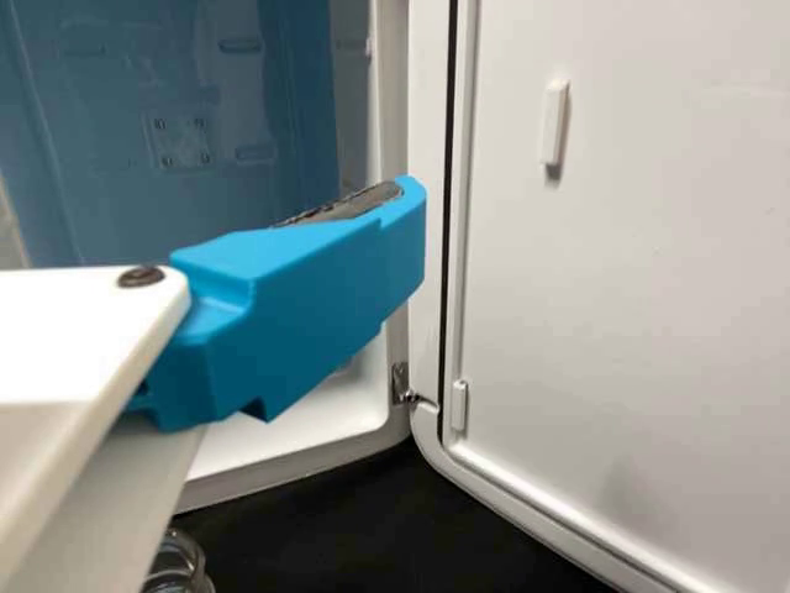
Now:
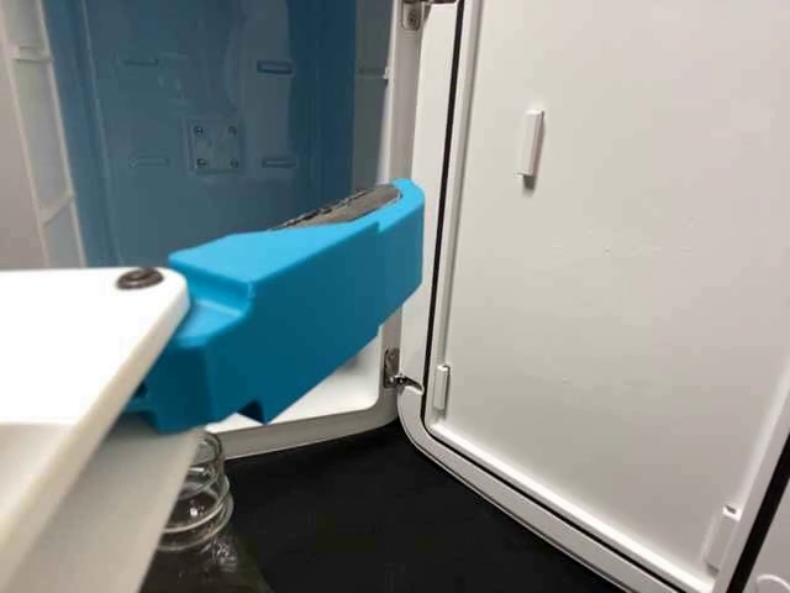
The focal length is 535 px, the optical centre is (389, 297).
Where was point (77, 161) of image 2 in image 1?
[24, 171]
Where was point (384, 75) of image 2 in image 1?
[366, 49]
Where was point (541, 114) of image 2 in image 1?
[565, 89]
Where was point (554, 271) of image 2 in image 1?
[590, 276]
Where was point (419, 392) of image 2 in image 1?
[434, 410]
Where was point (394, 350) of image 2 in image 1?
[402, 364]
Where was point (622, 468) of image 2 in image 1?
[682, 502]
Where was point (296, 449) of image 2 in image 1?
[301, 480]
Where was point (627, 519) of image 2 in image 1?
[688, 557]
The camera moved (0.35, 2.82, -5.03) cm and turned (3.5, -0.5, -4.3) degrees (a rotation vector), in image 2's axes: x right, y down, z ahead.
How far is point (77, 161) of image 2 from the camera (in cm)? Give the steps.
In image 1: (24, 171)
Lens distortion: small
Corrected for the turn = (24, 171) rotated by (-3.5, 0.5, 4.3) degrees = (45, 179)
Shift in x = 45 - 77 = -32 px
Pixels from centre = 45 - 389 = -344 px
Depth = (focal length * move right - pixels from centre * move ahead) / shift = (535 * 0.35 - (-344) * (-5.03)) / (-32) = (187.25 - 1730.32) / (-32) = -1543.07 / (-32) = 48.2 cm
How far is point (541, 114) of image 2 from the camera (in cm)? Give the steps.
In image 1: (565, 89)
Lens distortion: small
Corrected for the turn = (565, 89) rotated by (-3.5, 0.5, 4.3) degrees = (580, 139)
Shift in x = 580 - 541 = 39 px
Pixels from centre = 580 - 389 = 191 px
Depth = (focal length * move right - pixels from centre * move ahead) / shift = (535 * 0.35 - 191 * (-5.03)) / 39 = (187.25 - (-960.73)) / 39 = 1147.98 / 39 = 29.4 cm
